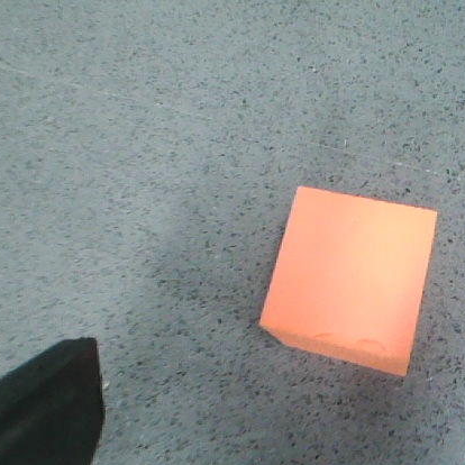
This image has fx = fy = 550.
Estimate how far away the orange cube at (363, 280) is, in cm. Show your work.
True span ≈ 5.9 cm
Opposite edges: (277, 263), (422, 293)
Span in pixels = √((422 − 277)² + (293 − 263)²) = 148 px
Distance = focal length × true span / span in pixels = 550 × 5.9 / 148 = 21.9 cm
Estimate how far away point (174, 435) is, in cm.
27.0
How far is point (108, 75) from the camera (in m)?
0.345
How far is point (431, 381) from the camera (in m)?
0.258
